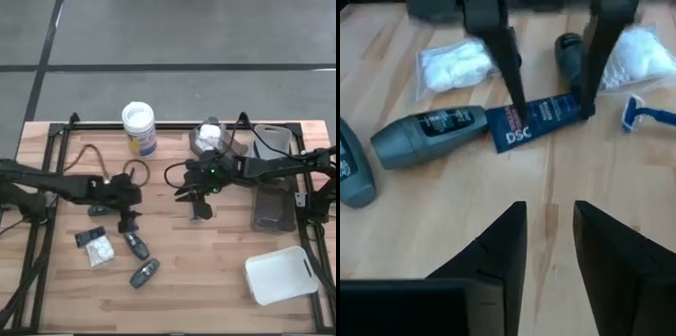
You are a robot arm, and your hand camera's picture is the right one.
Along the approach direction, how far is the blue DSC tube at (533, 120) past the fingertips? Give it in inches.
about 7.6 in
